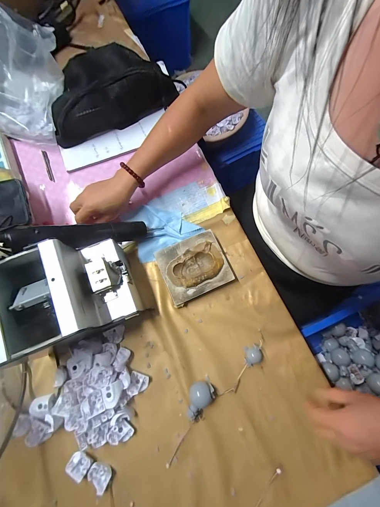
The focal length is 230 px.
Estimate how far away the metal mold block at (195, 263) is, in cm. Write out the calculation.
Edges: (164, 281), (224, 252)
Real size: about 12.0 cm
Apparent size = sqrt((224 - 164)^2 + (281 - 252)^2) = 67 px
Distance from the camera = focal length * real size / apparent size = 230 * 12.0 / 67 = 41.2 cm
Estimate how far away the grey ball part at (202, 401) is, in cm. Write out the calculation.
Edges: (214, 386), (188, 417)
Real size: about 6.3 cm
Apparent size = sqrt((214 - 188)^2 + (417 - 386)^2) = 40 px
Distance from the camera = focal length * real size / apparent size = 230 * 6.3 / 40 = 36.2 cm
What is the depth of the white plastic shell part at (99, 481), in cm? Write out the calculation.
Edges: (110, 466), (96, 494)
Real size: about 4.7 cm
Apparent size = sqrt((110 - 96)^2 + (494 - 466)^2) = 31 px
Distance from the camera = focal length * real size / apparent size = 230 * 4.7 / 31 = 34.9 cm
